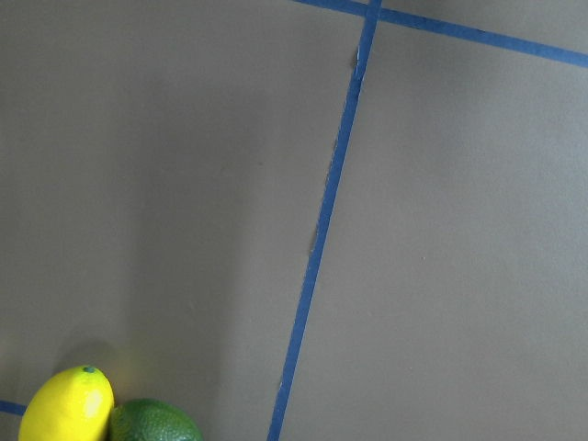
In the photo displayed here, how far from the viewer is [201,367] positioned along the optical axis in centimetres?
36.9

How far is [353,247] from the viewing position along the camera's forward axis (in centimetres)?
35.8

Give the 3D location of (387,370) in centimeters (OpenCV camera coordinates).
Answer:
(7.9, 13.1, 36.6)

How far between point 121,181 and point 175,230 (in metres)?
0.061

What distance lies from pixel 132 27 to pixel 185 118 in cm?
8.5

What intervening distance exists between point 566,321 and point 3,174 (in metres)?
0.494

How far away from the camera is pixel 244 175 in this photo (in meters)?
0.355

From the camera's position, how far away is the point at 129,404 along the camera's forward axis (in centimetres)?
34.3

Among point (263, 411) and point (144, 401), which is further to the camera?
point (263, 411)

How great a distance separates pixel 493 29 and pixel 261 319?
1.004ft

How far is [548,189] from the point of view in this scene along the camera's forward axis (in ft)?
1.154

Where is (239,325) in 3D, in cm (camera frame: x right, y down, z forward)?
(-4.8, 9.2, 36.5)

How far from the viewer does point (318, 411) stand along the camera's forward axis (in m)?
0.370

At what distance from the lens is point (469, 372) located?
0.365 meters

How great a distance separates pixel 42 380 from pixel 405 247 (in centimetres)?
33.6

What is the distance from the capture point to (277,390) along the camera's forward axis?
37.0cm

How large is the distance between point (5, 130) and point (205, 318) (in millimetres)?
231

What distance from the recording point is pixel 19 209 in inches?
14.21

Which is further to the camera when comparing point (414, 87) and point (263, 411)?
point (263, 411)

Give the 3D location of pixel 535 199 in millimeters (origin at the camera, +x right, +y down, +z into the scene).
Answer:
(199, -16, 353)
